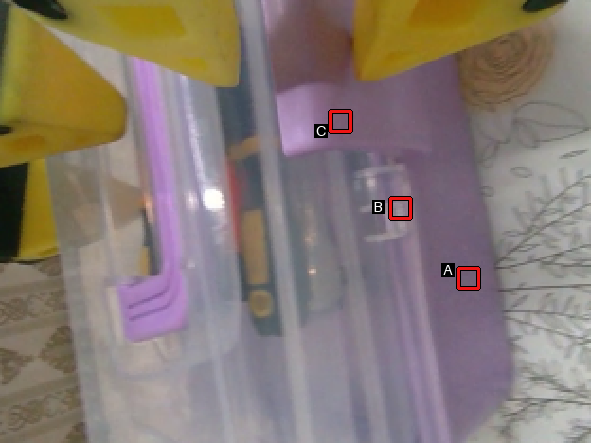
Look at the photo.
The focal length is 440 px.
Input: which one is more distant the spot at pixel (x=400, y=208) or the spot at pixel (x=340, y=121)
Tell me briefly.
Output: That would be the spot at pixel (x=400, y=208).
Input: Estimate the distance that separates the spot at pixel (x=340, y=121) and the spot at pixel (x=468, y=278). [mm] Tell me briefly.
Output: Around 86 mm.
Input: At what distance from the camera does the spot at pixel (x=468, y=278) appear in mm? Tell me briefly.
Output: Maybe 152 mm.
